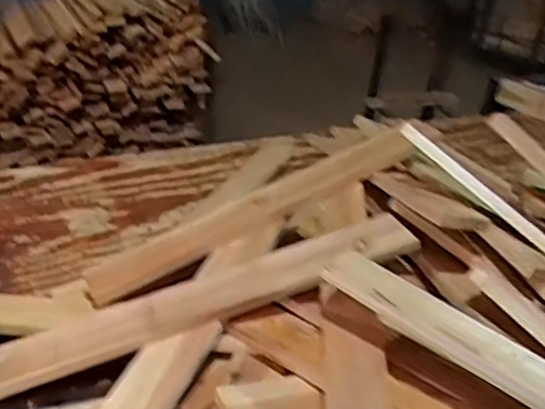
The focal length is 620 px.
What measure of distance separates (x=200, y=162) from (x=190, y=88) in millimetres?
1158

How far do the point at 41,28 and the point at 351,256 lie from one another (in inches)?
66.29

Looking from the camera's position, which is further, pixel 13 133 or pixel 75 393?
pixel 13 133

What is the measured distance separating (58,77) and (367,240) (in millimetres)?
1558

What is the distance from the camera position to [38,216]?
0.954 meters

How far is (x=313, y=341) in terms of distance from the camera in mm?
658

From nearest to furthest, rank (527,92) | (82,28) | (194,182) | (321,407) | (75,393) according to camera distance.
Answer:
(321,407)
(75,393)
(194,182)
(527,92)
(82,28)

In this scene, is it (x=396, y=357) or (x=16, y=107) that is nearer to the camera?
(x=396, y=357)

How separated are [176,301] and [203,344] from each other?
2.48 inches

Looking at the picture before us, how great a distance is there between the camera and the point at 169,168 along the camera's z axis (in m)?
1.155

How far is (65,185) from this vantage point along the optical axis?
1.041 meters

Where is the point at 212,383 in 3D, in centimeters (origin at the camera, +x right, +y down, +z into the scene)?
(-6.3, 18.9, 65.6)

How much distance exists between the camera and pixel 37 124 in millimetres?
2050

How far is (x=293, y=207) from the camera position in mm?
822

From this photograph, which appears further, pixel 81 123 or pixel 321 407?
pixel 81 123

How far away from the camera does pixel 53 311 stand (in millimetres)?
731

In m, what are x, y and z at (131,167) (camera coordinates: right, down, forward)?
(-0.257, -0.068, 1.131)

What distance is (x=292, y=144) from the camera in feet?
4.410

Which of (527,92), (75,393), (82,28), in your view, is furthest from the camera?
(82,28)

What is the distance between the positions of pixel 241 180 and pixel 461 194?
0.442m

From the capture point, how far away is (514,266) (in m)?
0.675

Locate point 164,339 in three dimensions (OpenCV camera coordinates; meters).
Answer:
(-0.112, 0.141, 0.648)

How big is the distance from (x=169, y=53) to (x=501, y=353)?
1845 millimetres
